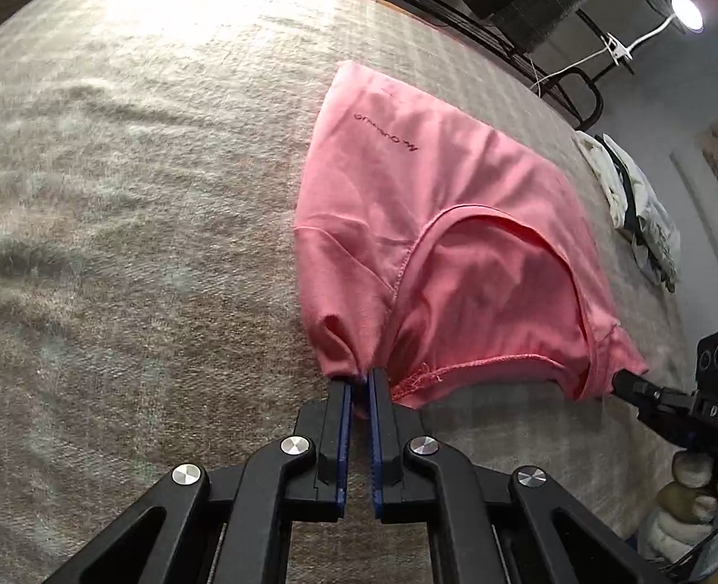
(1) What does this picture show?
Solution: A black two-jawed gripper is holding the edge of a pink garment on a cloth-covered surface, while another gripper holds it on the right.
(2) Between point (341, 572) and the pink t-shirt @ (446, 226), what's the distance?
Solution: Best guess: 17.1 cm.
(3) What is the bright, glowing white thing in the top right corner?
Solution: A lamp
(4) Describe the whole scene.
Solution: A pink piece of clothing lies on a surface covered with a greyish-beige cloth, with a black gripper holding it at the near edge and another black gripper at its right corner. A pile of white and dark fabric sits near the far right edge of the surface. A bright light and some black metal framework are visible at the top right.
(5) Looking at this photo, what's the depth of point (341, 572)?
Solution: Close to 11.2 cm.
(6) How far is the pink t-shirt @ (446, 226) from where the picture was taken?
Solution: 17.1 cm or so.
